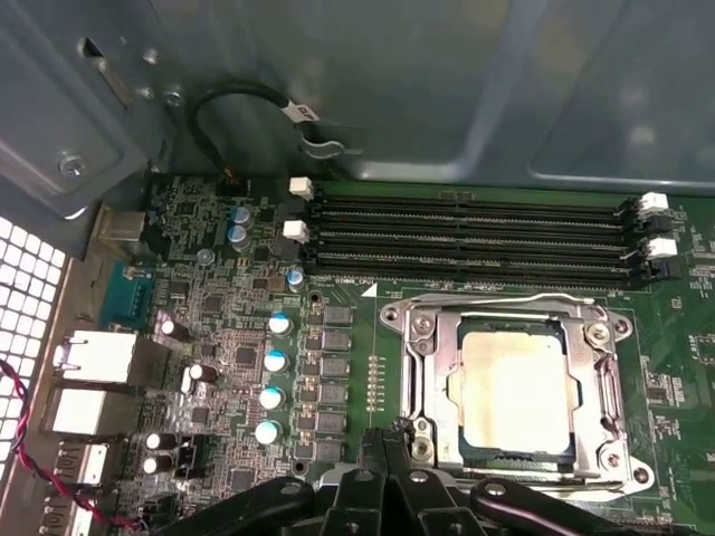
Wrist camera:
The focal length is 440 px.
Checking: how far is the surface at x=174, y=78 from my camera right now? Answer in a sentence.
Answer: The distance from the camera to the surface at x=174, y=78 is 15.1cm.
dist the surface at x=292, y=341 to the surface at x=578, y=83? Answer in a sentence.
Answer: Between the surface at x=292, y=341 and the surface at x=578, y=83, the distance is 14.0cm.
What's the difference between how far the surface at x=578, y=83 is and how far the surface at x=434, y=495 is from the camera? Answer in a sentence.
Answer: The depth gap between the surface at x=434, y=495 and the farther surface at x=578, y=83 is 4.8cm.
